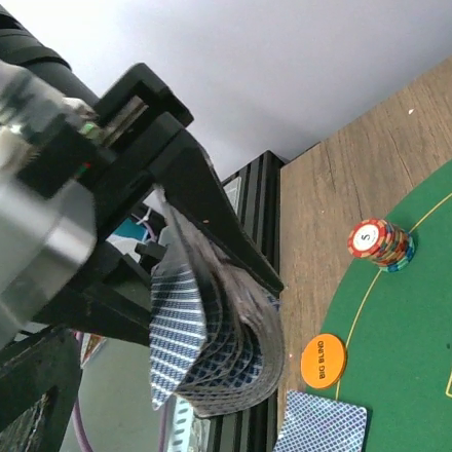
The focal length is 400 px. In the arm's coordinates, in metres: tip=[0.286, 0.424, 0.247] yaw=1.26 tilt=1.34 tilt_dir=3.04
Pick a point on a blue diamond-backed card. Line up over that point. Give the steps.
Blue diamond-backed card: at (318, 423)
Going straight down, the gripper lands: below the image
Error right in the image ≈ -0.144 m
Error up in the image ≈ 0.075 m
Image right, in the arm's axes = (cos(yaw), sin(yaw)) = (cos(1.26), sin(1.26)) = (0.306, 0.952)
Image up, in the arm's axes = (-sin(yaw), cos(yaw)) = (-0.952, 0.306)
Move = error right · image right + error up · image up = -0.144 · (0.306, 0.952) + 0.075 · (-0.952, 0.306) = (-0.115, -0.114) m
Target = tip + move = (0.286, 0.424) + (-0.115, -0.114) = (0.171, 0.310) m
Distance to move = √((-0.115)² + (-0.114)²) = 0.162 m
Lined up before the move (within 0.02 m)? 0.162 ≥ 0.02, so no
